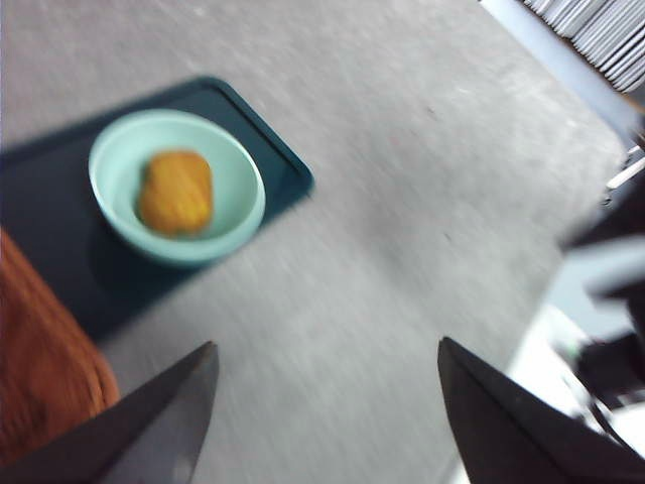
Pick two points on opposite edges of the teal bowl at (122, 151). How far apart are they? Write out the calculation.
Physical size ≈ 12.4 cm
Edge pixels: (104, 216), (248, 153)
Size in pixels = √((248 - 104)² + (216 - 153)²) = 157 px
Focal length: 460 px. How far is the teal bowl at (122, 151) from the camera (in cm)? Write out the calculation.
Distance from the camera = focal length × physical size / size in pixels = 460 × 12.4 / 157 = 36.3 cm
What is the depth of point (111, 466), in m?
0.07
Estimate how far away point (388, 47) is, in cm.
65.1
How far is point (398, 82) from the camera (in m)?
0.62
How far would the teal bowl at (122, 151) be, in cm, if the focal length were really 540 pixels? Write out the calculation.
Distance from the camera = focal length × physical size / size in pixels = 540 × 12.4 / 157 = 42.6 cm
